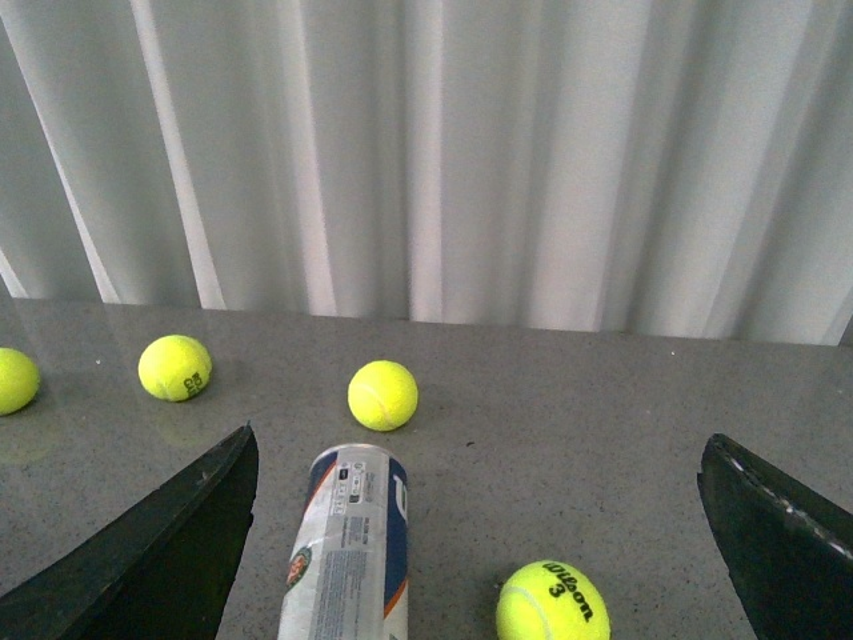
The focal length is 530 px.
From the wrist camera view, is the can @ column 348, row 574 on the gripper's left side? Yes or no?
yes
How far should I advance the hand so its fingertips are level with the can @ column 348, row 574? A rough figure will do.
12 centimetres
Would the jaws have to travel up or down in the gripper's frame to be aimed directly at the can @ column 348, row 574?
down
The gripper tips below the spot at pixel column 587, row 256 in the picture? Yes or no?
yes
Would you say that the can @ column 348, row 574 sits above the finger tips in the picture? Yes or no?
no
